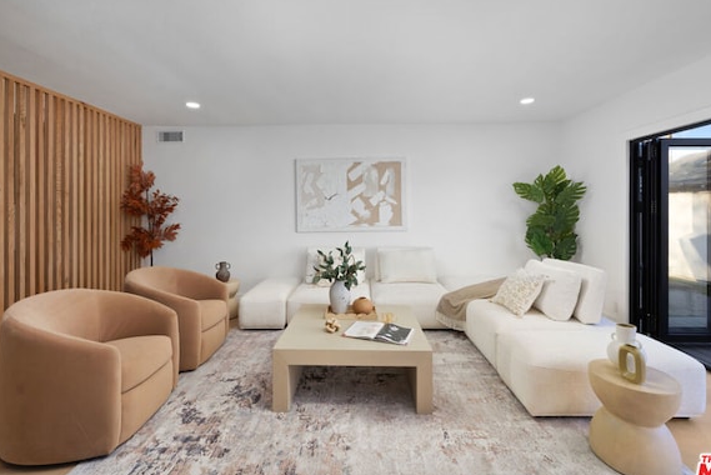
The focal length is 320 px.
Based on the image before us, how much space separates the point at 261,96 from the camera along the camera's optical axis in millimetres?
3242

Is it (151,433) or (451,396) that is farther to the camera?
(451,396)

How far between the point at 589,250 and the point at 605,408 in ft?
8.80

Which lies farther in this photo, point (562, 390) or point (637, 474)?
point (562, 390)

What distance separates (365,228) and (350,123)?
144 centimetres

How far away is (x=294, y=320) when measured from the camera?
2.56m

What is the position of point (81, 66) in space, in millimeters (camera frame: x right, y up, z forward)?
(-2253, 1408, 2564)

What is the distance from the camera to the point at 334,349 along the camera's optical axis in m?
2.01

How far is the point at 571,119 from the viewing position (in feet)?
13.2

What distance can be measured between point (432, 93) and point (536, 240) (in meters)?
2.20

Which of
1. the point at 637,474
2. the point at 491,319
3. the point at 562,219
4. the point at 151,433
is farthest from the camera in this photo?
the point at 562,219

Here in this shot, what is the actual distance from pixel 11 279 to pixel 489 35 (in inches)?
170

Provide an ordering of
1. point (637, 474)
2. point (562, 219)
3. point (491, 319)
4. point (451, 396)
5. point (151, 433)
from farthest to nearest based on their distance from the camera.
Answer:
point (562, 219), point (491, 319), point (451, 396), point (151, 433), point (637, 474)

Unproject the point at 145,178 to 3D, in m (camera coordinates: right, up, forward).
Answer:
(-2.74, 0.78, 4.11)

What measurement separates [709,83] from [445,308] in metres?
2.83

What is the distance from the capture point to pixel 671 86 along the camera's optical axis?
272 centimetres

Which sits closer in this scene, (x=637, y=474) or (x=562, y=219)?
(x=637, y=474)

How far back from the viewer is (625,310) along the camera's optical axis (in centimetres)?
327

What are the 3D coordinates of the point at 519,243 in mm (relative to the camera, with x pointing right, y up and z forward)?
(2238, -69, 4316)

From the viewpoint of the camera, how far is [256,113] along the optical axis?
377cm

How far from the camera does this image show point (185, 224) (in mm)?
4387

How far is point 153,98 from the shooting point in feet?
10.7

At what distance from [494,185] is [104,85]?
14.9 ft
